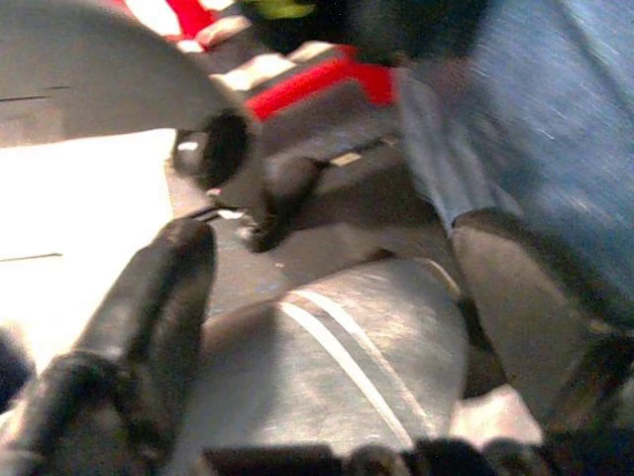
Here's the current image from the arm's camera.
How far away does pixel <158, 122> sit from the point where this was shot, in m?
Estimated at 0.295 metres.
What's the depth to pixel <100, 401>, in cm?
Its depth is about 6.5 centimetres.
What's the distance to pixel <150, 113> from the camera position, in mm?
Looks like 284 millimetres.
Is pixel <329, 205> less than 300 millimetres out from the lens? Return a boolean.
false
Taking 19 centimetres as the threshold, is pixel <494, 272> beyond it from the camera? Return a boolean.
false
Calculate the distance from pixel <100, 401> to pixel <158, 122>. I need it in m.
It comes to 0.268 metres.
